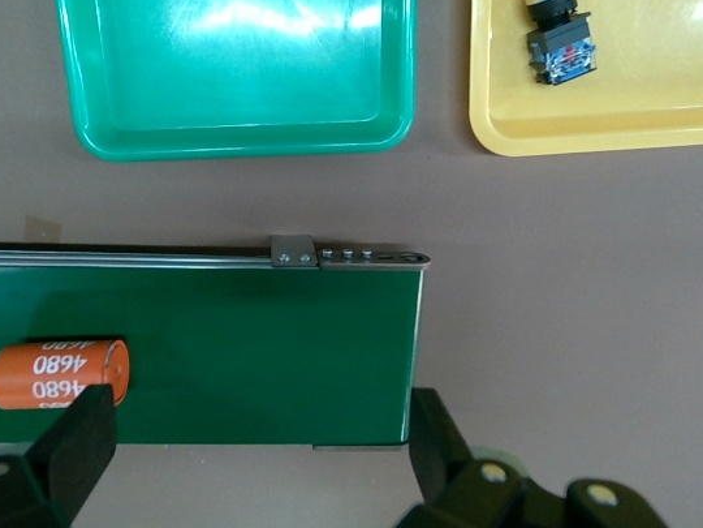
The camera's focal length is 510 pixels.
Q1. If the orange cylinder located at column 46, row 374 were removed, would the number of items to the right of the gripper, from the camera's view, go down?
A1. no

Q2. If the gripper must move toward the orange cylinder located at column 46, row 374, should it shift right or left in this view?
A2. left

